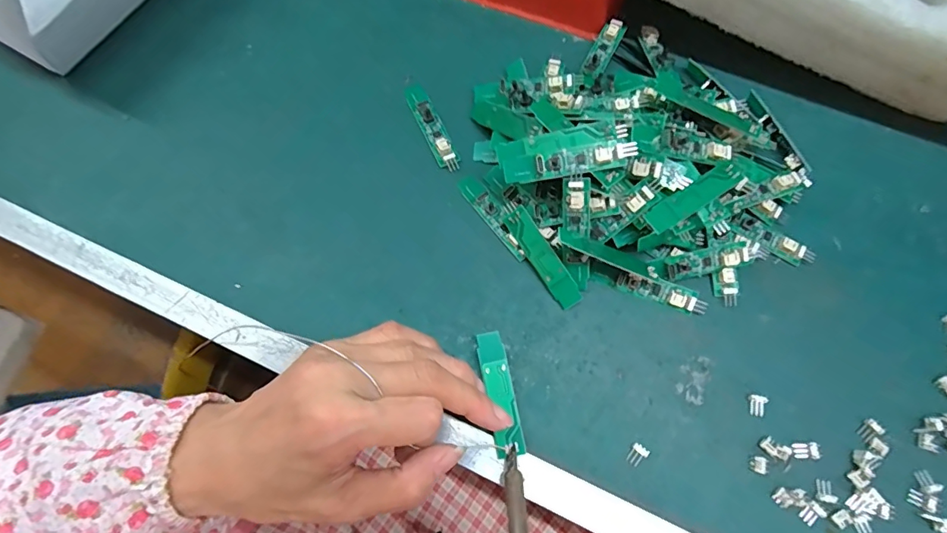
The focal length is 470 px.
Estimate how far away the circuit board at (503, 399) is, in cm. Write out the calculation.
Edges: (492, 331), (518, 454)
Physical size ≈ 6.6 cm
Apparent size = sqrt((518 - 492)^2 + (454 - 331)^2) = 126 px
Depth = focal length * physical size / apparent size = 470 * 6.6 / 126 = 24.6 cm
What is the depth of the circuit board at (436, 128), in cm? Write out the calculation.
Edges: (410, 85), (454, 171)
Physical size ≈ 6.2 cm
Apparent size = sqrt((454 - 410)^2 + (171 - 85)^2) = 97 px
Depth = focal length * physical size / apparent size = 470 * 6.2 / 97 = 30.0 cm
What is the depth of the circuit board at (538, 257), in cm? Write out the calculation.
Edges: (511, 213), (574, 305)
Physical size ≈ 6.4 cm
Apparent size = sqrt((574 - 511)^2 + (305 - 213)^2) = 112 px
Depth = focal length * physical size / apparent size = 470 * 6.4 / 112 = 26.9 cm
